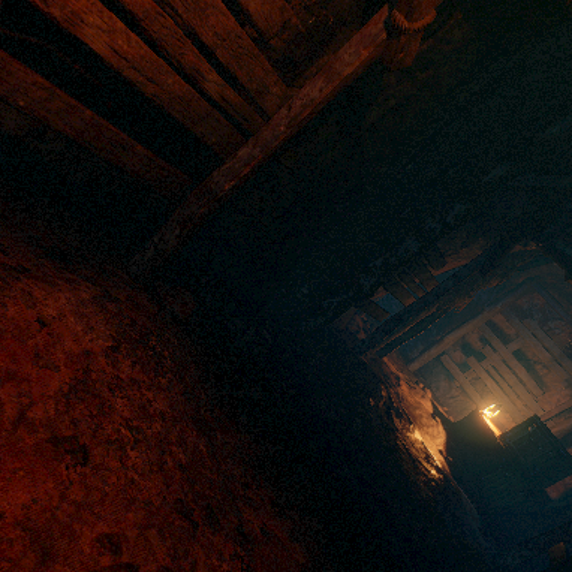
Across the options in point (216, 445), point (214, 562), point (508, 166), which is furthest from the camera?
point (508, 166)

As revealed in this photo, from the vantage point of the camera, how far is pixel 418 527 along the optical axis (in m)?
5.84

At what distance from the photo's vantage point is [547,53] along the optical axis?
19.6 feet

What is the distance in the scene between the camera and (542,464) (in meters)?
9.96

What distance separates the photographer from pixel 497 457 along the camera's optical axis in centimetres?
1012

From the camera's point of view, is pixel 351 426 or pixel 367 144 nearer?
pixel 367 144

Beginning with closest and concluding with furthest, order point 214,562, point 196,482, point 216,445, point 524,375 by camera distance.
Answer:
point 214,562
point 196,482
point 216,445
point 524,375

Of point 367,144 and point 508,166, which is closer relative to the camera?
point 367,144

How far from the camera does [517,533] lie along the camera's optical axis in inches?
400

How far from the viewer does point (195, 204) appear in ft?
13.0

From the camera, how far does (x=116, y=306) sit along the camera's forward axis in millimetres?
3549

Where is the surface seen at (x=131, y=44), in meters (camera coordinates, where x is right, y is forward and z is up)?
(-0.94, 2.92, 1.42)

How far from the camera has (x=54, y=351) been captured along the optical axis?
2822mm

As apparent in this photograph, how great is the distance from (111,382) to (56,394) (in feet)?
1.42

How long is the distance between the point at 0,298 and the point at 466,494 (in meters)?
9.07

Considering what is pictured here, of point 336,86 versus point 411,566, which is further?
point 411,566

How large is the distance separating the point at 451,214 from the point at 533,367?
9.12 m

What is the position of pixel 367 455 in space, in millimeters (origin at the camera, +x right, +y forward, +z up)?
(1050, 6240, -2256)

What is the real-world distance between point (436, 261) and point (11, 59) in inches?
278

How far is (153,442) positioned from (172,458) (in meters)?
0.20

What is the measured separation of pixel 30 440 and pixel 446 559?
17.9 ft

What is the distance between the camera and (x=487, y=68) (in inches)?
217

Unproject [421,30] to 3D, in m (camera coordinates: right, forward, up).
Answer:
(0.89, 3.52, 1.70)
